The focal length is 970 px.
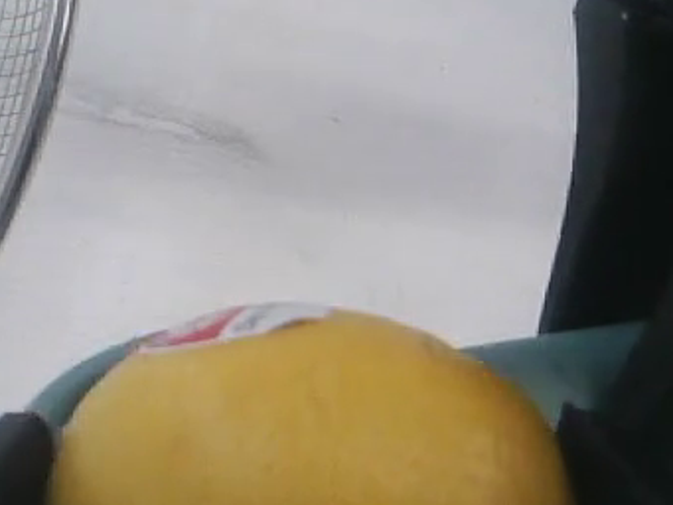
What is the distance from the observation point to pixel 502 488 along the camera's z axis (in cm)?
9.4

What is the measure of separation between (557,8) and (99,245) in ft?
0.529

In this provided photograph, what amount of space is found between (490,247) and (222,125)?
3.57 inches

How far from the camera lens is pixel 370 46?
0.306 metres

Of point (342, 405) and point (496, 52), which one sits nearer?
point (342, 405)

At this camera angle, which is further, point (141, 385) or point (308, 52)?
point (308, 52)

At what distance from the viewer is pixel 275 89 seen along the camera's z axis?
0.996 ft

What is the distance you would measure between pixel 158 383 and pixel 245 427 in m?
0.013

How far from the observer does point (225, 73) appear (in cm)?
30.5

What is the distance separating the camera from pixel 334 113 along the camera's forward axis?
11.89 inches

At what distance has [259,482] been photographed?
3.47 inches

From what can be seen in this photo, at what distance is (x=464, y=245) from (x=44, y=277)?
12.7cm

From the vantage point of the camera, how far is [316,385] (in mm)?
95

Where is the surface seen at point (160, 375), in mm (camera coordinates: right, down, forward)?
(-18, 13, 101)

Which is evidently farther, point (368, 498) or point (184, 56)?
point (184, 56)

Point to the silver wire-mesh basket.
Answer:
[48,89]

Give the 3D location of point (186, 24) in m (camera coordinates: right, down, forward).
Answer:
(-0.048, -0.073, 0.308)

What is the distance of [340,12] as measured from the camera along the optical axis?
1.013 ft
